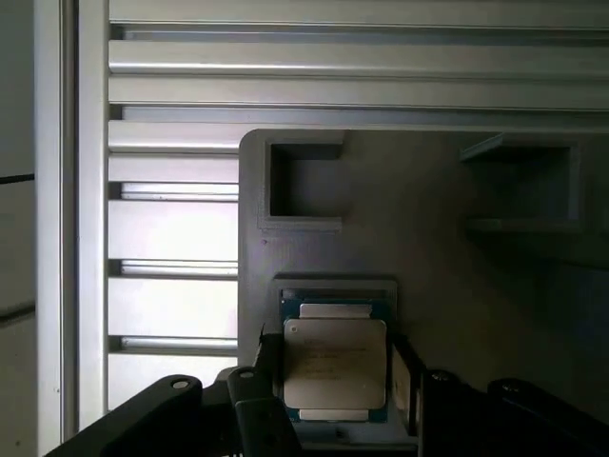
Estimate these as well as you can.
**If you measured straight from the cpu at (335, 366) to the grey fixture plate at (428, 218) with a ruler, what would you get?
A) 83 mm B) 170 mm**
A

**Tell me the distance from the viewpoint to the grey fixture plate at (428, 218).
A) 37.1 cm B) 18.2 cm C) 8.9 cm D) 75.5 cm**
B

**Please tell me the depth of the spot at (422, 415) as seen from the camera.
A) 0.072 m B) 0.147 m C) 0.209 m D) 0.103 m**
D

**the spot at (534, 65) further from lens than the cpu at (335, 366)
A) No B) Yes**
B

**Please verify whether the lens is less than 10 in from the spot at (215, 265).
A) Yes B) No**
A

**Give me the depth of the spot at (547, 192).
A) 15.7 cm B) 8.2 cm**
A

